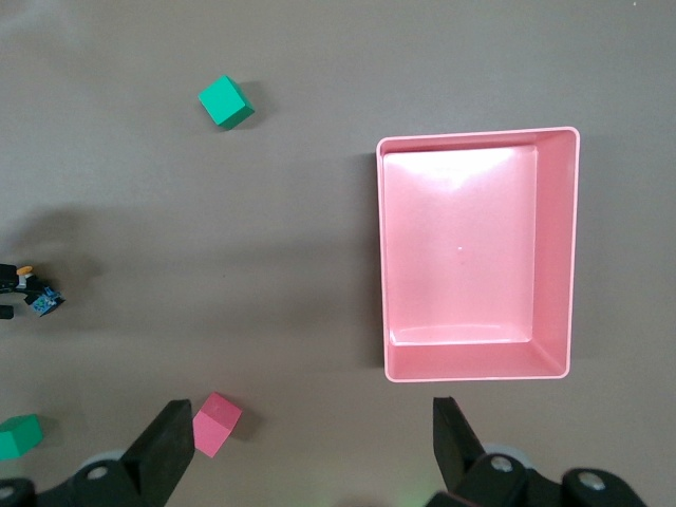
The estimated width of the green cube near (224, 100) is five centimetres.
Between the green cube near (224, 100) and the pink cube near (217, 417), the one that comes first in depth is the green cube.
